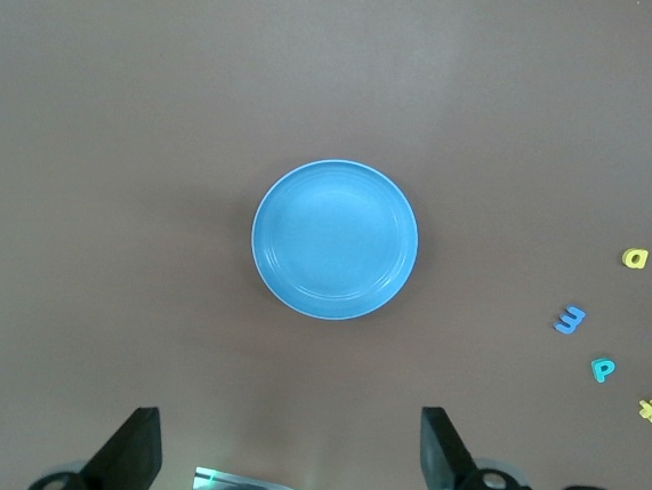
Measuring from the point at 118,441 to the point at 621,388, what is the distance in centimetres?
68.2

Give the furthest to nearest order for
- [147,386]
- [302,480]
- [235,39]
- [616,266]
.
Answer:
[302,480] > [147,386] > [616,266] > [235,39]

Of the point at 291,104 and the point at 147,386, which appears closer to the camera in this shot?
the point at 291,104

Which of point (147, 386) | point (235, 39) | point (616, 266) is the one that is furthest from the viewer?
point (147, 386)

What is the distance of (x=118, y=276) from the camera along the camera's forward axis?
57.0cm

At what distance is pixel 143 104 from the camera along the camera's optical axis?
1.681 ft

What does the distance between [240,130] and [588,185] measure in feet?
1.374

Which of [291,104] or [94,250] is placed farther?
[94,250]

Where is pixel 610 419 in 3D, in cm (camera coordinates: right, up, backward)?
(39.8, -24.4, -61.7)

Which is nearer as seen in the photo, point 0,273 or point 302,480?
point 0,273

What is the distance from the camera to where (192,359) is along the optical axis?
0.601 m

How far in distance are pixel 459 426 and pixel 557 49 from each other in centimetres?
49.6

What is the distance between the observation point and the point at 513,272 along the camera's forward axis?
0.560 meters

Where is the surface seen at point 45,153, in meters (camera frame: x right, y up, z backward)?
(-0.341, 0.111, -0.529)

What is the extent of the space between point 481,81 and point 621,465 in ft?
1.900

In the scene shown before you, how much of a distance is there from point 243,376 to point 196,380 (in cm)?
6.7

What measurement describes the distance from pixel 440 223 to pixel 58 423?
2.004 feet

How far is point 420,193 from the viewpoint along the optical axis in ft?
1.754

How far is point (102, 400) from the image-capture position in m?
0.622

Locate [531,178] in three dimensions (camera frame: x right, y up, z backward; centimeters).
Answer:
(24.4, 7.9, -52.8)

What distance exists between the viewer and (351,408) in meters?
0.618

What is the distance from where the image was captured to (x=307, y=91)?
506 millimetres

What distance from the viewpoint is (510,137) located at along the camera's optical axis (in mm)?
516
